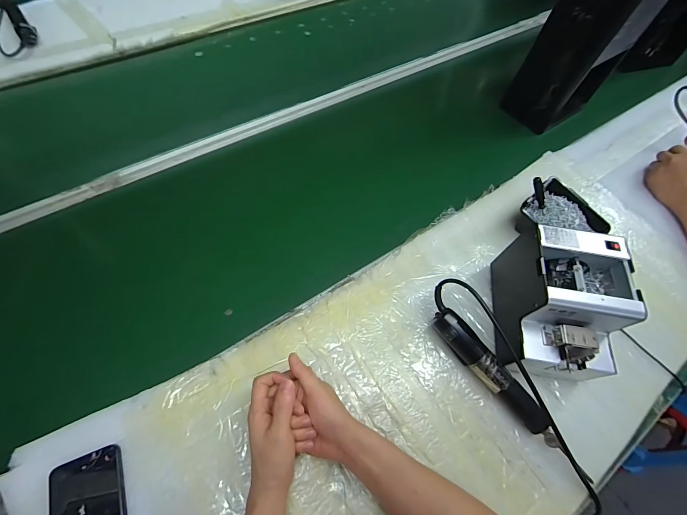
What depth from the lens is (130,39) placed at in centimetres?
86.4

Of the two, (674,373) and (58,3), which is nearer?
(674,373)

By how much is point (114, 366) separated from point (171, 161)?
0.42m

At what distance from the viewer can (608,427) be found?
478 millimetres

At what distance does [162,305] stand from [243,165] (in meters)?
0.35

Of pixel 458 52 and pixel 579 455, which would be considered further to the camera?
pixel 458 52

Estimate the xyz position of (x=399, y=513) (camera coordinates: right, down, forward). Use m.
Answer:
(0.064, 0.291, 0.373)

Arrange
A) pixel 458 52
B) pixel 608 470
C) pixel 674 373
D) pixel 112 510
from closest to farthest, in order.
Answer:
pixel 112 510, pixel 608 470, pixel 674 373, pixel 458 52

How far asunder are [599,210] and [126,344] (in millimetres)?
994

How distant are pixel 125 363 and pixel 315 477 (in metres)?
0.45

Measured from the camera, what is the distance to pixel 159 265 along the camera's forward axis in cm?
69.5

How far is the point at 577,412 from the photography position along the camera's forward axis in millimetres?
483

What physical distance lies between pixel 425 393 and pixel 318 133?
59.4 cm

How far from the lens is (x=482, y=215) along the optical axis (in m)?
0.64

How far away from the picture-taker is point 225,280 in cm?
77.0

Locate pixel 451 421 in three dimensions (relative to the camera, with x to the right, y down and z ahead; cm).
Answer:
(15.1, 23.1, 46.4)

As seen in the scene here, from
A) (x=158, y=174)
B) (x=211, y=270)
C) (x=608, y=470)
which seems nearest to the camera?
(x=608, y=470)

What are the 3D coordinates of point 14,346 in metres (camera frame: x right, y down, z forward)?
(-0.520, 0.141, 0.518)

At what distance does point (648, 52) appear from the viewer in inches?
37.29

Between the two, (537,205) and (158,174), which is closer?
(537,205)

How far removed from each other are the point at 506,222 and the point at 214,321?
2.175ft

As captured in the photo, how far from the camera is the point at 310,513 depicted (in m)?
0.40

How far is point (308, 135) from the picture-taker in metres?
0.77
